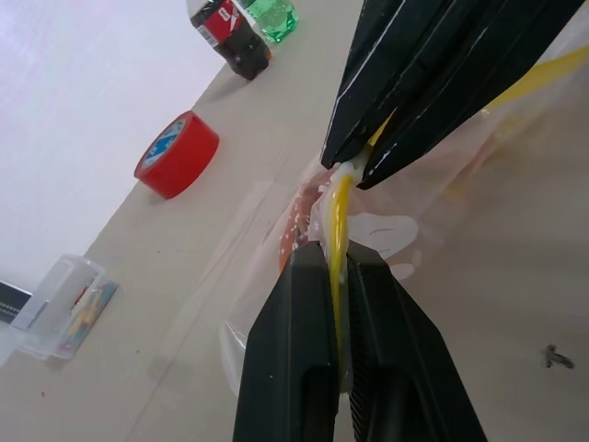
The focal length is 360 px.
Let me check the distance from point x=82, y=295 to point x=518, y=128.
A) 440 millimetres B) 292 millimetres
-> A) 440 millimetres
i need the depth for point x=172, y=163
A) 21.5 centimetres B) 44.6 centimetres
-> B) 44.6 centimetres
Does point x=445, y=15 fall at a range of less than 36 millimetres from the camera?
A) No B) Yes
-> A) No
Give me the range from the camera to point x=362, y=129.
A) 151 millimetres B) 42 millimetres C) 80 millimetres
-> C) 80 millimetres
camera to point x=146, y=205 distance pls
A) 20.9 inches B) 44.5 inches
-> A) 20.9 inches
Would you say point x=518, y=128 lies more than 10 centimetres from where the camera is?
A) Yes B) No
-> A) Yes
